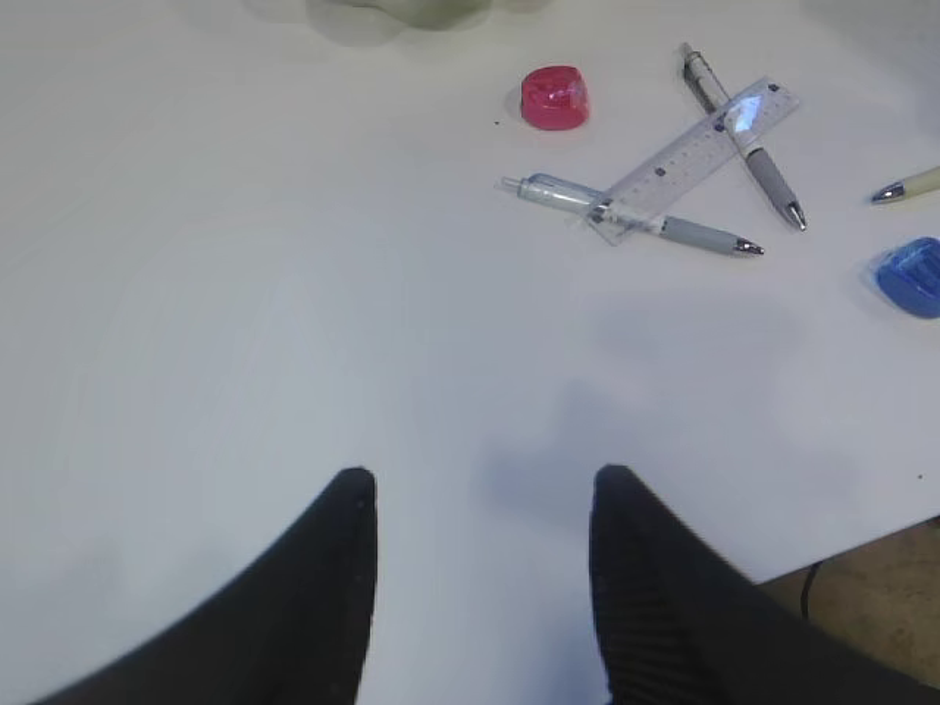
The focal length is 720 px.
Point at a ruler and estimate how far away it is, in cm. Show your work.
Pixel: (641, 197)
Edges: (677, 140), (706, 177)
Span in pixels = √((706 − 677)² + (177 − 140)²) = 47 px
True span ≈ 2.9 cm
Depth = focal length × true span / span in pixels = 720 × 2.9 / 47 = 44.4 cm
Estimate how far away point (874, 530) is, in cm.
33.8
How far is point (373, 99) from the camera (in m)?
0.454
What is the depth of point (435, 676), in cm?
30.9
